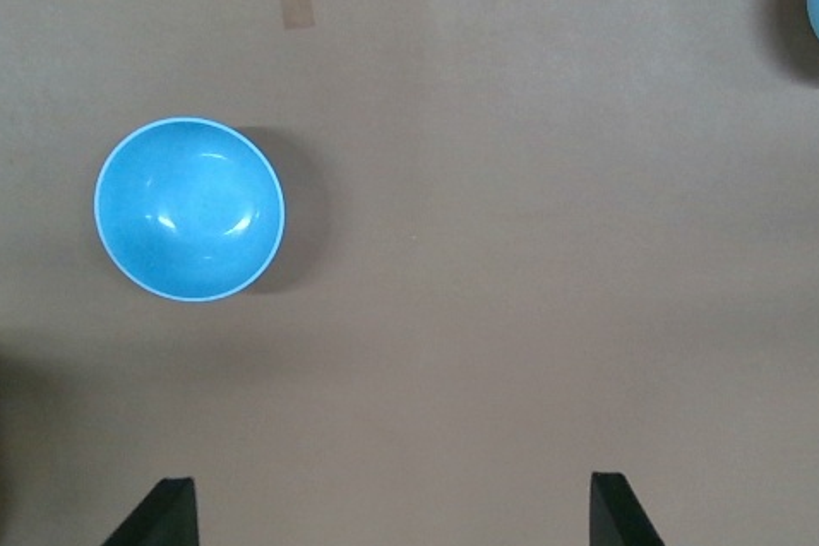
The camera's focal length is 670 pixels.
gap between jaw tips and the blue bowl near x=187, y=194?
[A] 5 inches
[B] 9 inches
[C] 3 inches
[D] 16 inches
D
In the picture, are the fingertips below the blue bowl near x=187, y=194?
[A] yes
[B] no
A
